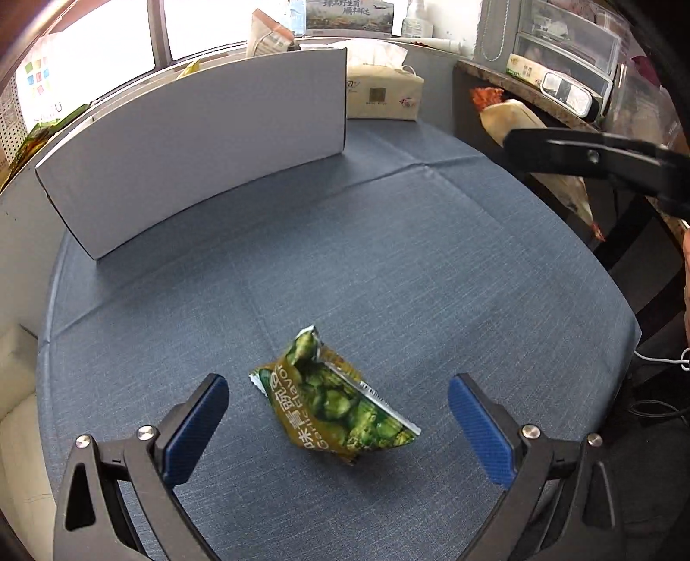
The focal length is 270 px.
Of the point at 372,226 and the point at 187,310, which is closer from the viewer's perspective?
the point at 187,310

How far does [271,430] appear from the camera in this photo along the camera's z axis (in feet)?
0.389

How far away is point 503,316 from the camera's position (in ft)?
0.512

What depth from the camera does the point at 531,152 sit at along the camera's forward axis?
0.075 meters

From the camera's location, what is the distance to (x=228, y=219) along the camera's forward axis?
19.8cm

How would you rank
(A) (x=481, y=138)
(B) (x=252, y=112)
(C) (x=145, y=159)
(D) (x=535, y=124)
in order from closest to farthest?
(D) (x=535, y=124), (C) (x=145, y=159), (B) (x=252, y=112), (A) (x=481, y=138)

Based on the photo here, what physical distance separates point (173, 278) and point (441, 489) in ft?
0.704

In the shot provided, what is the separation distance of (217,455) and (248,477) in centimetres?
1.9

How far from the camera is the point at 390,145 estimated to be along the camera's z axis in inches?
10.78

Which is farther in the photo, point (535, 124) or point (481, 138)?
point (481, 138)

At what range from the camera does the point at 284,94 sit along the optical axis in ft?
0.567

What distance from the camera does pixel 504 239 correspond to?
19.6 cm

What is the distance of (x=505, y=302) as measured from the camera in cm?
16.2

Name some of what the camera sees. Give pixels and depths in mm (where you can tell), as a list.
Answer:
- green pea snack packet (334, 398): 94 mm
- dark shelf (538, 95)

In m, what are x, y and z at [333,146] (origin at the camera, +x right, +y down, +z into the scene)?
(-0.008, -0.159, 0.243)

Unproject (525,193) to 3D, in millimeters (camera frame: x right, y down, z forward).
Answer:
(221, -126, 243)

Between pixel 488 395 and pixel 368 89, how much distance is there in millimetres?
380
